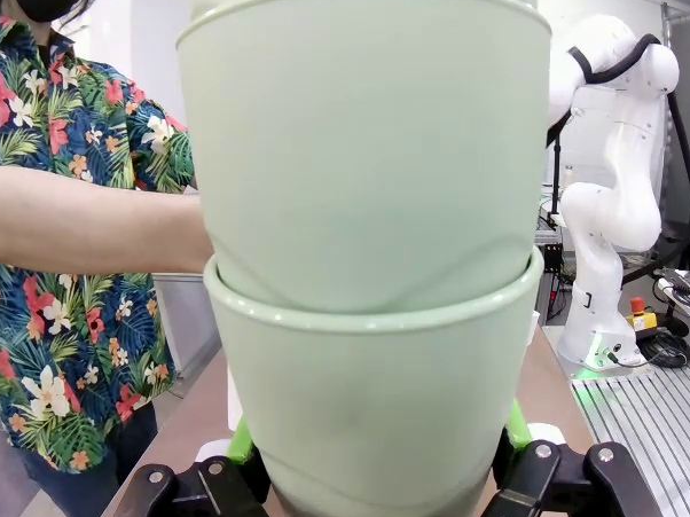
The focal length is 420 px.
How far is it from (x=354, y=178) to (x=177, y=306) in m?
2.315

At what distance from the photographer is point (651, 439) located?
580 millimetres

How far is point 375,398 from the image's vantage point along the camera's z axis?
2.82 inches

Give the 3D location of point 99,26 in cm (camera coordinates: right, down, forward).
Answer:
(-113.3, -107.6, 146.9)

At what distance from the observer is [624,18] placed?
2.880 m

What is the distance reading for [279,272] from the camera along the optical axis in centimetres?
6.9

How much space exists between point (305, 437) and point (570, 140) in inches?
150.65

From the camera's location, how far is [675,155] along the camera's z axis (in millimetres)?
3006

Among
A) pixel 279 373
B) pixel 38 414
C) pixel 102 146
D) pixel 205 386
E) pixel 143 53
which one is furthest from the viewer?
pixel 143 53

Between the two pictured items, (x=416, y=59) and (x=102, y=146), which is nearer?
(x=416, y=59)

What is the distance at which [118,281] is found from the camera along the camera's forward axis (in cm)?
60.3

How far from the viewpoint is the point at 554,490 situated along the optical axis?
3.22 inches

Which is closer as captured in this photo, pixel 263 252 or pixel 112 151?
pixel 263 252

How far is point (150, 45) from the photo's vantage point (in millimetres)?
1680

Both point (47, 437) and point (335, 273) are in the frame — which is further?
point (47, 437)

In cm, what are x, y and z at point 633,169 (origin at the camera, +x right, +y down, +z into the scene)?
(53.2, -17.0, 62.9)

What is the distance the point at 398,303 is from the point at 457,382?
21 mm

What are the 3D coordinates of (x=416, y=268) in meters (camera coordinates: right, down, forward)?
(0.011, 0.002, 0.065)

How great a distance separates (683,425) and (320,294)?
92.1 centimetres

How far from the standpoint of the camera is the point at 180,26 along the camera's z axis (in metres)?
1.927

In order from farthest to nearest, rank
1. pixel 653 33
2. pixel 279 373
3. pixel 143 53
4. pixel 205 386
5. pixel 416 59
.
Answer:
pixel 653 33 > pixel 143 53 > pixel 205 386 > pixel 279 373 > pixel 416 59

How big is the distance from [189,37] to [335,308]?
5.4 cm

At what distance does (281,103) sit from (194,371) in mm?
2434
